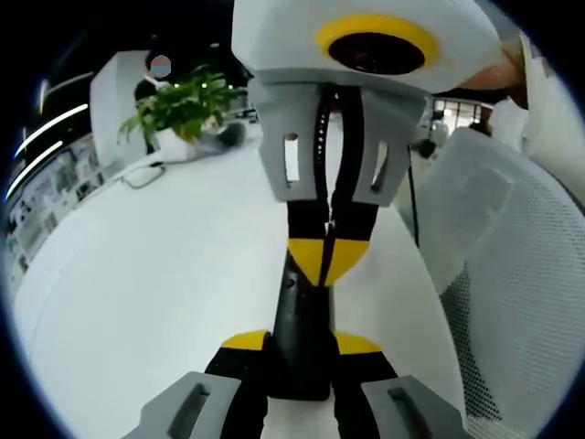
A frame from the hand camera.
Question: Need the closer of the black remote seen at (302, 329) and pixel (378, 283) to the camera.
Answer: The black remote seen at (302, 329), by the look of it.

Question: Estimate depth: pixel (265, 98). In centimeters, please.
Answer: Maybe 6.9 centimeters.

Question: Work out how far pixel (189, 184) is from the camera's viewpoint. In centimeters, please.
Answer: Close to 35.2 centimeters.

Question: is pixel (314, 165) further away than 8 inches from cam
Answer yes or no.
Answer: no

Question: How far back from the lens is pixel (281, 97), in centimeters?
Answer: Around 6.9 centimeters.

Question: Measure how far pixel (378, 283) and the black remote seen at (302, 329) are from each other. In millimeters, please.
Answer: ~82 millimeters

